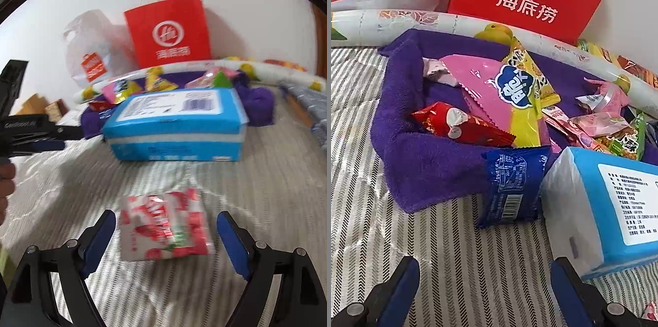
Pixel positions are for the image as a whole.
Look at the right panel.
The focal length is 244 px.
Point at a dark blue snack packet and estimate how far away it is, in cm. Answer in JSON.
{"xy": [513, 187], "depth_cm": 16.5}
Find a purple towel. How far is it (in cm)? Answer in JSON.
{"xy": [418, 161], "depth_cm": 15.0}
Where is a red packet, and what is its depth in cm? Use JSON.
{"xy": [457, 123], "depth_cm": 14.5}
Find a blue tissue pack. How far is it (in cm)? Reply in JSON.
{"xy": [620, 200], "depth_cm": 15.0}
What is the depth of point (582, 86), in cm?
32.3
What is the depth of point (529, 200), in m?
0.177
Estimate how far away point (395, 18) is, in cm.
22.6
